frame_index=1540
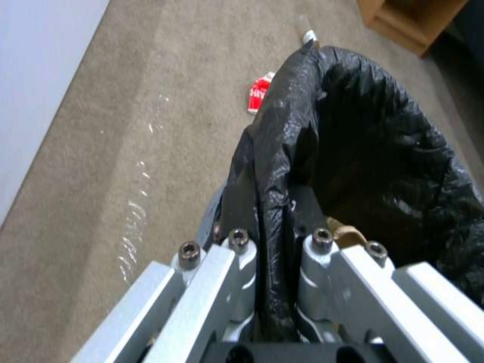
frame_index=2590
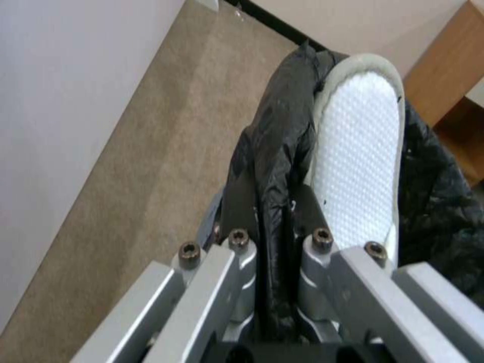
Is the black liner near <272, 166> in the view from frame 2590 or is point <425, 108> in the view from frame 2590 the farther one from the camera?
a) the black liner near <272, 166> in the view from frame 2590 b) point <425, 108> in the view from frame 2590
b
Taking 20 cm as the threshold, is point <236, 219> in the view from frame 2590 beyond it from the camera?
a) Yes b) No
b
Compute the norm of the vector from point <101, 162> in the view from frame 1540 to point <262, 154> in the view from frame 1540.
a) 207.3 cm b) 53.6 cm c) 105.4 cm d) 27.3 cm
b
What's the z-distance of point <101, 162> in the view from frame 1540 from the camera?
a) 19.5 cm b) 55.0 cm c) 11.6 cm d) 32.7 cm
b
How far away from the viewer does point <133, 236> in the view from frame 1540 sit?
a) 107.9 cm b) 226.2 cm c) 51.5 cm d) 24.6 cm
c
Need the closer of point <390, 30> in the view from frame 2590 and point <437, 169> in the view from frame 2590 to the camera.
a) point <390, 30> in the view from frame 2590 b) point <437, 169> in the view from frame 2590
b
